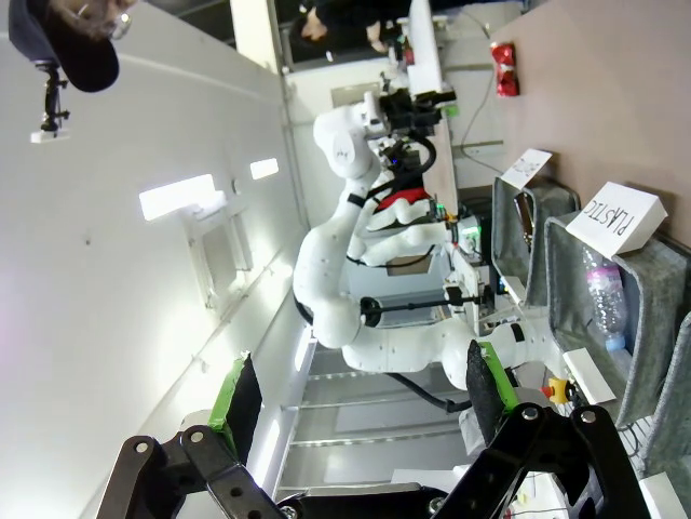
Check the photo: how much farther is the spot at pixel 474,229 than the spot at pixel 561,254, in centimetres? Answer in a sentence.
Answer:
From the camera, the spot at pixel 474,229 is more distant than the spot at pixel 561,254 by 110.5 centimeters.
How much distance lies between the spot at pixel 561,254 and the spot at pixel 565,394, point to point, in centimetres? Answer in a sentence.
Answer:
Measured in 3D, the distance from the spot at pixel 561,254 to the spot at pixel 565,394 is 50.0 centimeters.
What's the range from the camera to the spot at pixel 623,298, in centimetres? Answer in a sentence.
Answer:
The distance from the camera to the spot at pixel 623,298 is 43.6 centimeters.
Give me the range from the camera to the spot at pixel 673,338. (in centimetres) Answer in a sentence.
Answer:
The spot at pixel 673,338 lies at roughly 29.1 centimeters from the camera.
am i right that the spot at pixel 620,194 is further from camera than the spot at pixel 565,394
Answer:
No.
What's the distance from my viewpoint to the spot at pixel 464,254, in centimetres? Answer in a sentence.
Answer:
From the lens, the spot at pixel 464,254 is about 175.6 centimeters away.
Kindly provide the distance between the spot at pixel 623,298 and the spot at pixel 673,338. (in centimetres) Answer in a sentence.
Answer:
In the real scene, the spot at pixel 623,298 and the spot at pixel 673,338 are separated by 15.5 centimeters, point to point.
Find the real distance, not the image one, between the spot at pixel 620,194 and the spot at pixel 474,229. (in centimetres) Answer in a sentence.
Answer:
The estimated distance from the spot at pixel 474,229 to the spot at pixel 620,194 is 129.9 centimeters.
